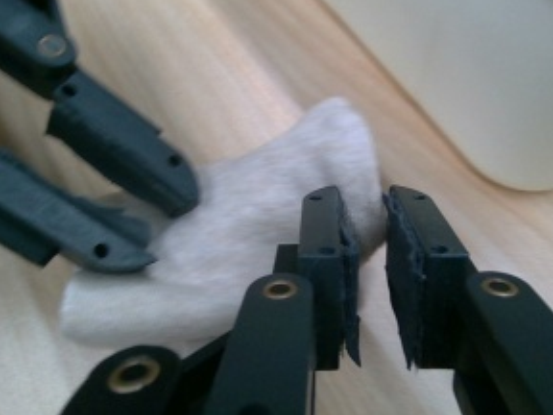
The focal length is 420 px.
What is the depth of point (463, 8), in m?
0.115
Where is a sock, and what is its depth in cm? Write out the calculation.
Location: (239, 221)
Endpoints: (68, 335), (377, 159)
Size in pixels = √((377 − 68)² + (335 − 159)²) = 356 px
Real size ≈ 7.6 cm
Depth = focal length × real size / size in pixels = 420 × 7.6 / 356 = 9.0 cm
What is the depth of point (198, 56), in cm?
17.4
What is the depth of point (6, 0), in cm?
9.3
